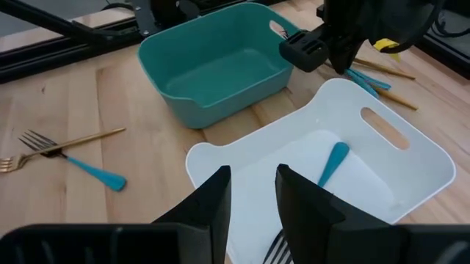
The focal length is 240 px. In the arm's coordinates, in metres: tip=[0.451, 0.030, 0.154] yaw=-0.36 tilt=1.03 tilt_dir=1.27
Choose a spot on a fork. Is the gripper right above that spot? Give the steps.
Fork: at (51, 143)
Spot straight below the gripper: (260, 251)
Error right in the image ≈ -0.286 m
Error up in the image ≈ 0.143 m
Image right, in the arm's axes = (cos(yaw), sin(yaw)) = (cos(-0.36), sin(-0.36)) = (0.936, -0.352)
Image up, in the arm's axes = (-sin(yaw), cos(yaw)) = (0.352, 0.936)
Move = error right · image right + error up · image up = -0.286 · (0.936, -0.352) + 0.143 · (0.352, 0.936) = (-0.217, 0.235) m
New position = tip + move = (0.451, 0.030) + (-0.217, 0.235) = (0.234, 0.265) m
Distance to move = √((-0.217)² + 0.235²) = 0.320 m
Lined up (within 0.02 m)? 0.320 ≥ 0.02, so no
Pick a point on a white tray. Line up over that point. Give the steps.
White tray: at (382, 157)
Spot straight below the gripper: (260, 251)
Error right in the image ≈ 0.140 m
Error up in the image ≈ 0.088 m
Image right, in the arm's axes = (cos(yaw), sin(yaw)) = (cos(-0.36), sin(-0.36)) = (0.936, -0.352)
Image up, in the arm's axes = (-sin(yaw), cos(yaw)) = (0.352, 0.936)
Move = error right · image right + error up · image up = 0.140 · (0.936, -0.352) + 0.088 · (0.352, 0.936) = (0.162, 0.033) m
New position = tip + move = (0.451, 0.030) + (0.162, 0.033) = (0.613, 0.063) m
Distance to move = √(0.162² + 0.033²) = 0.165 m
Lined up before the move (within 0.02 m)? 0.165 ≥ 0.02, so no
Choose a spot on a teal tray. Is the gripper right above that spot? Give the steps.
Teal tray: at (221, 61)
Spot straight below the gripper: (260, 251)
Error right in the image ≈ -0.048 m
Error up in the image ≈ 0.297 m
Image right, in the arm's axes = (cos(yaw), sin(yaw)) = (cos(-0.36), sin(-0.36)) = (0.936, -0.352)
Image up, in the arm's axes = (-sin(yaw), cos(yaw)) = (0.352, 0.936)
Move = error right · image right + error up · image up = -0.048 · (0.936, -0.352) + 0.297 · (0.352, 0.936) = (0.060, 0.295) m
New position = tip + move = (0.451, 0.030) + (0.060, 0.295) = (0.511, 0.325) m
Distance to move = √(0.060² + 0.295²) = 0.301 m
Lined up (within 0.02 m)? 0.301 ≥ 0.02, so no
